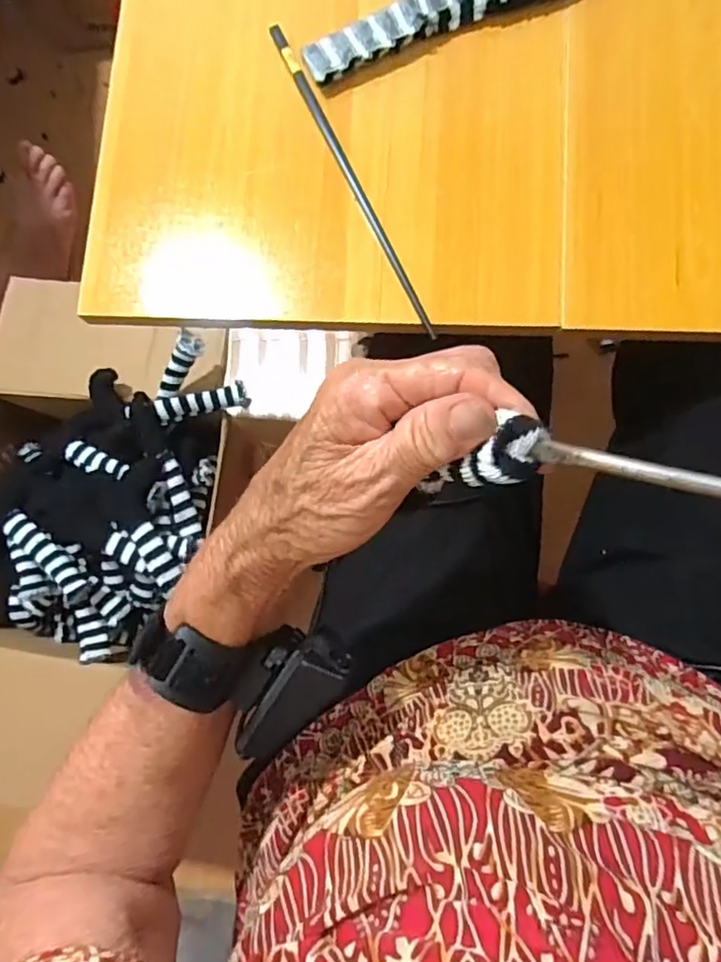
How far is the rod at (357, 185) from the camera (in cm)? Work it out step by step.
Opposite edges: (272, 25), (432, 340)
Actual size ≈ 21.8 cm
Size in pixels = √((432 - 272)² + (340 - 25)²) = 353 px
Focal length ≈ 590 px
Distance from the camera = focal length × actual size / size in pixels = 590 × 21.8 / 353 = 36.4 cm
